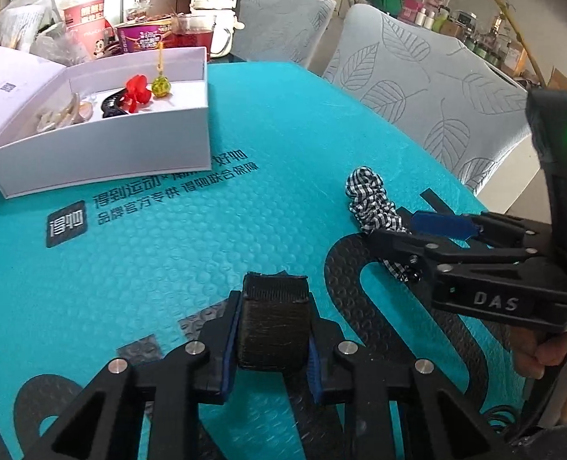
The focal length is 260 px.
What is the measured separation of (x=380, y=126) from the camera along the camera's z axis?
311 millimetres

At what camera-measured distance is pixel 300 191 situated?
0.674ft

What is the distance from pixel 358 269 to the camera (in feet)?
0.555

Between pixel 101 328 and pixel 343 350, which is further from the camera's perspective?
pixel 101 328

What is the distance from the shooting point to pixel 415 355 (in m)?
0.135

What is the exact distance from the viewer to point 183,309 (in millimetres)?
129

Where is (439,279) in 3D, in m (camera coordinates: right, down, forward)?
(0.067, 0.021, 0.094)

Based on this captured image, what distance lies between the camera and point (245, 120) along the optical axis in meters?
0.266

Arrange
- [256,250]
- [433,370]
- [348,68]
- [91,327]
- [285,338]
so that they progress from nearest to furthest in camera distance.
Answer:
[433,370] → [285,338] → [91,327] → [256,250] → [348,68]

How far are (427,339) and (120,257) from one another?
20.8cm

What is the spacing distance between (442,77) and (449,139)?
13.0 cm

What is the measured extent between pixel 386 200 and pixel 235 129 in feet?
0.541

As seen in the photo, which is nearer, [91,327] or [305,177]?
[91,327]

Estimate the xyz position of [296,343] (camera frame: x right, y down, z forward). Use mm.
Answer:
(5, 40, 84)

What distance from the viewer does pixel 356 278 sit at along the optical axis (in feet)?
0.539

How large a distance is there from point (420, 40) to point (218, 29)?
0.406 m

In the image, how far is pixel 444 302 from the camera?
0.308 ft

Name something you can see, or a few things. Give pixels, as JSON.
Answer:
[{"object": "band", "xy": [274, 326]}]
